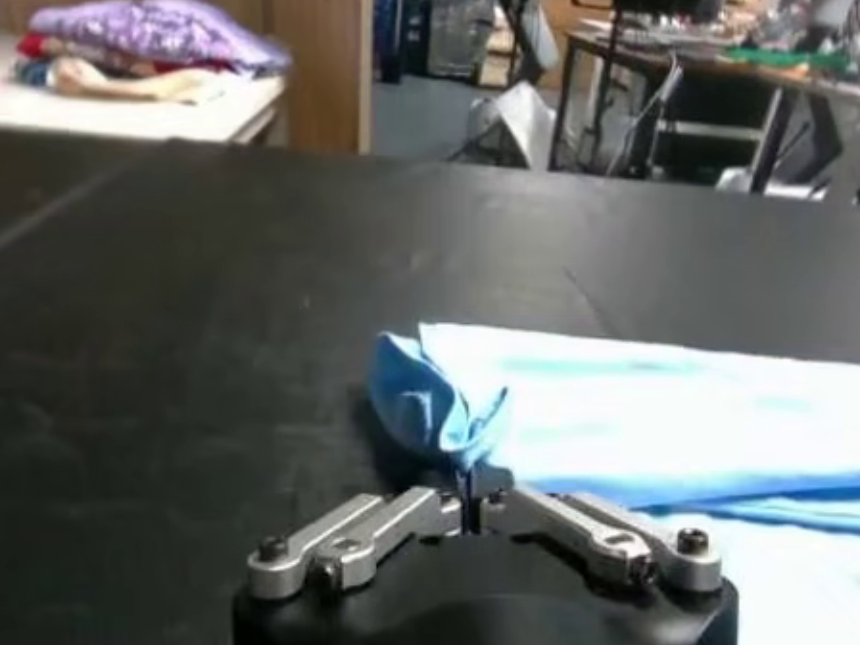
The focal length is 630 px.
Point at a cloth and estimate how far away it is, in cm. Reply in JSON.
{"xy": [166, 29], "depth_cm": 71.6}
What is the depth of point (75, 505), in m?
0.20
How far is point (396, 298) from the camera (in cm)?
34.6
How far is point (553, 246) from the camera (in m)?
0.43
